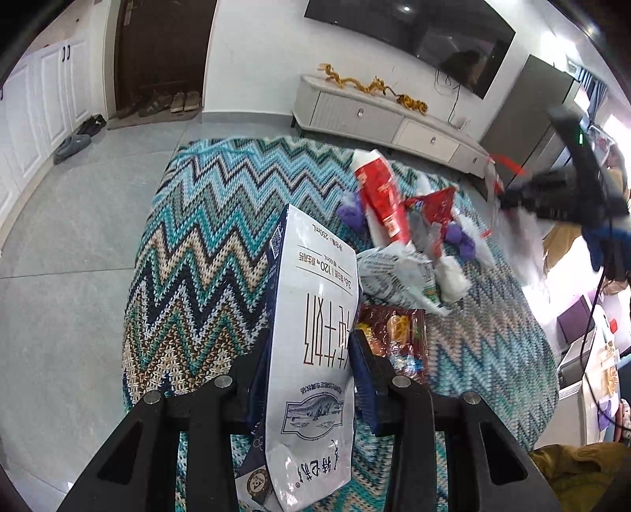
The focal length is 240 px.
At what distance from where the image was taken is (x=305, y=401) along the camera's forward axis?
0.078m

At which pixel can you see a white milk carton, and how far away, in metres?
[311, 338], 0.088 metres

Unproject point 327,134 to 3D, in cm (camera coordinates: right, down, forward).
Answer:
(10.9, -90.3, 138.4)

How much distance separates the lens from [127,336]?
0.149 meters

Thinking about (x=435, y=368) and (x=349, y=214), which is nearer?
(x=435, y=368)

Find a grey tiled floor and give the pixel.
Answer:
(70, 235)

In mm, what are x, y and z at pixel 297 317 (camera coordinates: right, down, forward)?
(-5, 16, 89)

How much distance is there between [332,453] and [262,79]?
1651mm

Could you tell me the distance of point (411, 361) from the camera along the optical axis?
0.632 feet

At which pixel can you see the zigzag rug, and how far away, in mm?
(205, 245), 212 mm

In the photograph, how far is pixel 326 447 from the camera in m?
0.076

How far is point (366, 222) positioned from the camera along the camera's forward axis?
0.259 meters

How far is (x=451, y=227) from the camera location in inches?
12.22

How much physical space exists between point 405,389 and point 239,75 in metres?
1.644

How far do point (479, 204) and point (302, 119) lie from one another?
1.586 metres

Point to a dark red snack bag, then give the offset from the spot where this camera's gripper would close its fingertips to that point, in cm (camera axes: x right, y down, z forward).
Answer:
[394,334], offset (7.4, 2.0, 7.1)

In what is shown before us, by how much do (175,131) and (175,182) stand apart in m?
1.372

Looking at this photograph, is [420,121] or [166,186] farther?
[420,121]

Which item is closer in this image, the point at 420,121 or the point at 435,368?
the point at 435,368

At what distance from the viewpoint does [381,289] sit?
22.7 centimetres

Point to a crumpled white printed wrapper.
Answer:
(398, 276)

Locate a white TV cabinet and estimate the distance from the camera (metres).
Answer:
[391,118], 1.210 metres

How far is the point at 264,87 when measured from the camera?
1.158 meters
